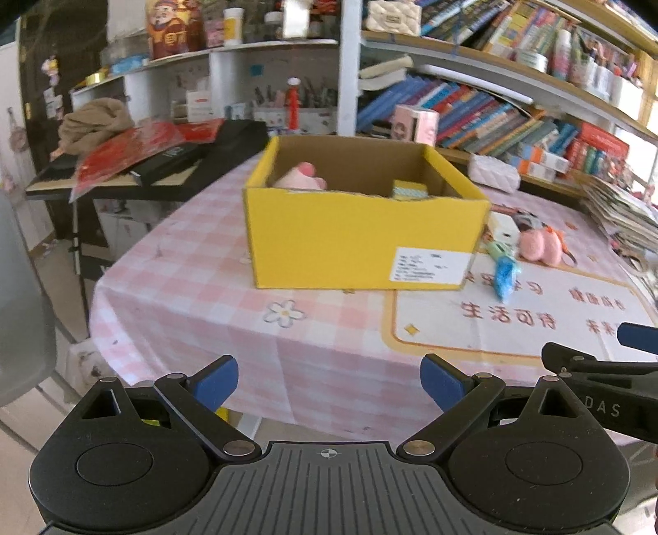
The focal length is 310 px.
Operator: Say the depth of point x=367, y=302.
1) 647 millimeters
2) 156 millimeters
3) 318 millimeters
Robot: 3
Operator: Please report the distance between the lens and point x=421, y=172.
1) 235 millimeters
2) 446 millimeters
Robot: 2
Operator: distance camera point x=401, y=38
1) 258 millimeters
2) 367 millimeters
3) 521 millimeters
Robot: 3
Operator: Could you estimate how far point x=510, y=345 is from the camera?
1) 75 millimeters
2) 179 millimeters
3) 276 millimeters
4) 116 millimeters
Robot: 3
